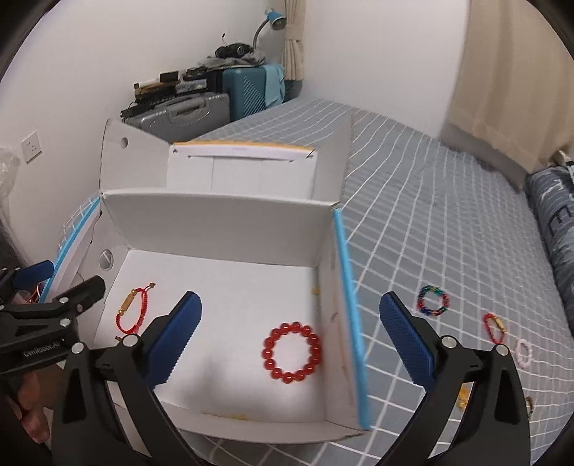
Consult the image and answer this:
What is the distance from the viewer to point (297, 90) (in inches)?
45.22

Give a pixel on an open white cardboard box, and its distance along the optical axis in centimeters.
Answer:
(222, 222), 26.8 centimeters

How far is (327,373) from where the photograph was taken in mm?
208

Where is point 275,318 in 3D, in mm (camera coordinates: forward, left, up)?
(268, 23, -109)

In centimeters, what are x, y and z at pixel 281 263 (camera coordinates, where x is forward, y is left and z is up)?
(32.4, 1.8, -4.3)

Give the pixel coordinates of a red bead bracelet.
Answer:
(292, 353)

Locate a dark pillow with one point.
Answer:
(553, 222)

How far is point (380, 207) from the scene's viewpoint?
1.615 feet

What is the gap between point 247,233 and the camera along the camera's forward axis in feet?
0.922

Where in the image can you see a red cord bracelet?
[495,327]

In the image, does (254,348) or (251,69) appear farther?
(251,69)

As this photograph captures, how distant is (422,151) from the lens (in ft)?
2.621

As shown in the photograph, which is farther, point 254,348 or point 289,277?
point 289,277

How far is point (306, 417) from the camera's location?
0.598ft

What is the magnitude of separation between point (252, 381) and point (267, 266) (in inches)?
6.56

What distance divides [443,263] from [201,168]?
554 mm

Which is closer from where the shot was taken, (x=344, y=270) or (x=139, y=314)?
(x=344, y=270)

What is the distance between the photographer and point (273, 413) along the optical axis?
18.3cm

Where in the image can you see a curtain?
(502, 72)

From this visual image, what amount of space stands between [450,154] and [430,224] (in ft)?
2.069

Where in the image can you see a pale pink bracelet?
(523, 353)

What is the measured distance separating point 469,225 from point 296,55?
1.125 meters

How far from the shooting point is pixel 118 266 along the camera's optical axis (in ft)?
0.904
